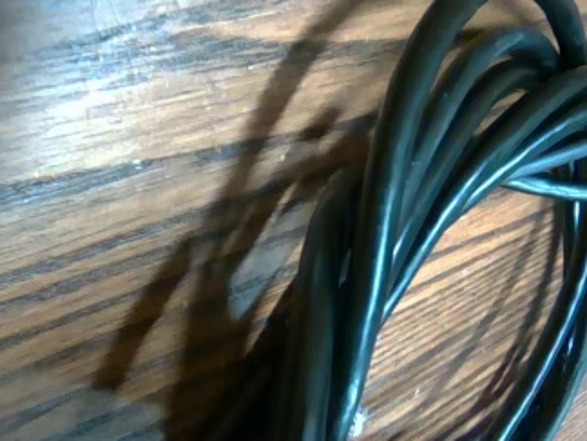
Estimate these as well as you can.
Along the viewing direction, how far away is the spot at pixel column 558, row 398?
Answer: Estimated at 147 millimeters.
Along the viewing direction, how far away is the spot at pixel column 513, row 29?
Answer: Estimated at 96 millimeters.
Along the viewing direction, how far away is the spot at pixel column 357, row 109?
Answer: Estimated at 91 millimeters.
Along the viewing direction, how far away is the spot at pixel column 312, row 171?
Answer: Estimated at 91 millimeters.
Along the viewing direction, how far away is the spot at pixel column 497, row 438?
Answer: Estimated at 134 millimeters.
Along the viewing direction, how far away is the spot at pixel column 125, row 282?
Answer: Estimated at 79 millimeters.
